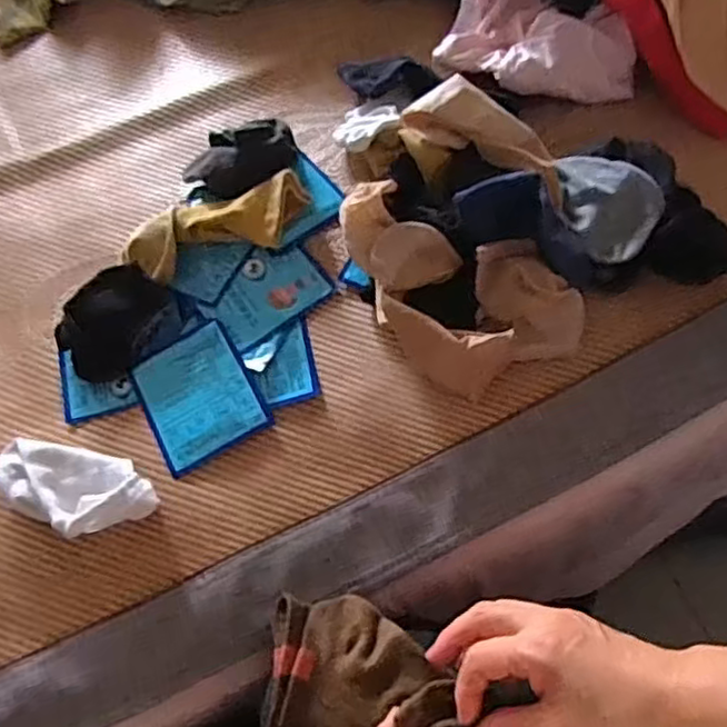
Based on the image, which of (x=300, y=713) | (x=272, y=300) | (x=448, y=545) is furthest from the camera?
(x=272, y=300)

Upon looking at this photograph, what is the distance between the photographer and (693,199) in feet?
1.876

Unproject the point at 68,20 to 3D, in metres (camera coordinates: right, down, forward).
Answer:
(-0.309, -0.363, 0.810)

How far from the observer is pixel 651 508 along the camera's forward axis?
2.060ft

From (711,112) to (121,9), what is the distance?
61.2 centimetres

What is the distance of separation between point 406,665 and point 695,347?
33.3 centimetres

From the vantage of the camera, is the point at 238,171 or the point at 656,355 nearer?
the point at 656,355

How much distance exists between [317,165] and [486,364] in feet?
0.894

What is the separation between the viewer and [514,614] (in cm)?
44.0

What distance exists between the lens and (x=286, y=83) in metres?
0.746

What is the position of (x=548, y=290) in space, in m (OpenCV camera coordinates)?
(0.147, -0.057, 0.562)

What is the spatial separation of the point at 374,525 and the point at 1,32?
0.657m

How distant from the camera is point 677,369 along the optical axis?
56.8cm

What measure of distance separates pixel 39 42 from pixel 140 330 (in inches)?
15.48

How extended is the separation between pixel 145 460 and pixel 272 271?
18.8 centimetres

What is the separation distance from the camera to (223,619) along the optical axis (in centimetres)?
54.7

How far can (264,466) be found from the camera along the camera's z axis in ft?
1.901

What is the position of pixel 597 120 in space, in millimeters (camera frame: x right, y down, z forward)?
(222, -230, 671)

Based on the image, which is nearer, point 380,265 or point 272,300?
point 380,265

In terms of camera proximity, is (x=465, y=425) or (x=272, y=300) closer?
(x=465, y=425)

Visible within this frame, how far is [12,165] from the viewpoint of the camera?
73.3cm

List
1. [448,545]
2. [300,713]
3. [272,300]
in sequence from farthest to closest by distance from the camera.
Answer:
1. [272,300]
2. [448,545]
3. [300,713]

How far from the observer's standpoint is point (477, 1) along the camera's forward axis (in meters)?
0.687
